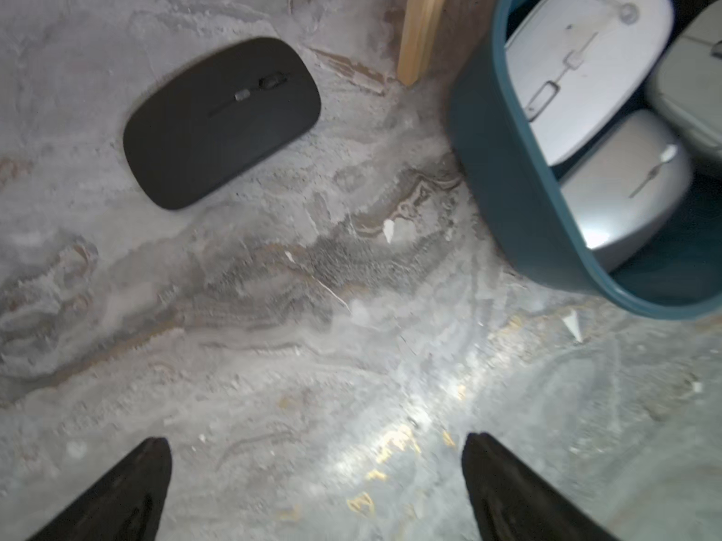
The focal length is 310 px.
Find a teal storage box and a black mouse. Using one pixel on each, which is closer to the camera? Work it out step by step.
Teal storage box: at (536, 229), depth ~ 14.4 cm
Black mouse: at (242, 103), depth ~ 16.5 cm
Comparison: 14.4 < 16.5
Answer: teal storage box
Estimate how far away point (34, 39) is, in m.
0.175
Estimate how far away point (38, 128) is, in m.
0.175
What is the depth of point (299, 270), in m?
0.184
